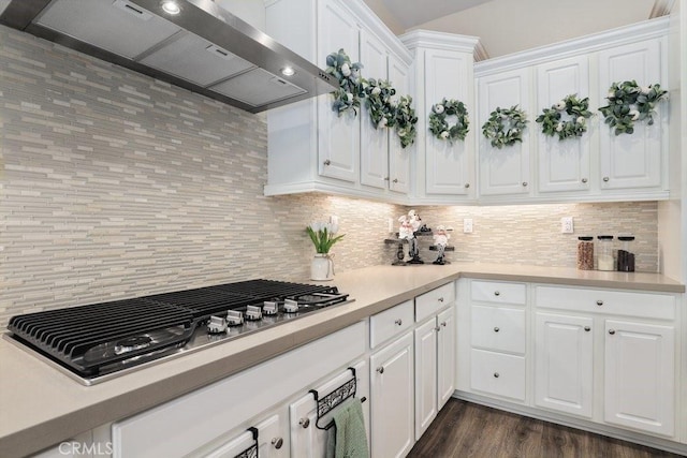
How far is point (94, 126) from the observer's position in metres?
1.23

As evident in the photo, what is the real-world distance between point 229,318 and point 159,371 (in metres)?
0.34

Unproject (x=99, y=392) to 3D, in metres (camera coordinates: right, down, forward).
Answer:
(-0.44, 0.29, 0.64)

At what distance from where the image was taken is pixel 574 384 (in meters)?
2.20

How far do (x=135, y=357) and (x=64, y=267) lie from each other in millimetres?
617

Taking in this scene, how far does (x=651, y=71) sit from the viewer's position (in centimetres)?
225

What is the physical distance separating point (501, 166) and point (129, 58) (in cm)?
246

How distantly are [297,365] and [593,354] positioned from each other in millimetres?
1979

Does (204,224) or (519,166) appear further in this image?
(519,166)

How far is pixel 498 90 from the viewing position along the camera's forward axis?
9.00 feet

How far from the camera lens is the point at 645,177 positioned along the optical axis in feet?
7.38

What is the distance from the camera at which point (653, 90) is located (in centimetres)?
218

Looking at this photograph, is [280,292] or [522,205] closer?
[280,292]

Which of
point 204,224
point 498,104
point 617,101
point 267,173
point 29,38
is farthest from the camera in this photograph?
point 498,104

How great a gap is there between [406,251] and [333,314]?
77.6 inches

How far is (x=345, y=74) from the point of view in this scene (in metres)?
1.83

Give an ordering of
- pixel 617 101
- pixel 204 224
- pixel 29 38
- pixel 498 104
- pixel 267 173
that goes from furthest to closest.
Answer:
pixel 498 104 → pixel 617 101 → pixel 267 173 → pixel 204 224 → pixel 29 38

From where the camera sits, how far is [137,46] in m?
1.16

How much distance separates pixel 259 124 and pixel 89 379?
1443mm

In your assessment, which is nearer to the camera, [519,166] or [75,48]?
[75,48]

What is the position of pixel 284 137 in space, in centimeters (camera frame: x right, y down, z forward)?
(-30, -47, 183)

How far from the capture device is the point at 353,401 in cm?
130

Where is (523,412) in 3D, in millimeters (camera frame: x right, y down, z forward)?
(1197, 1222, 2383)
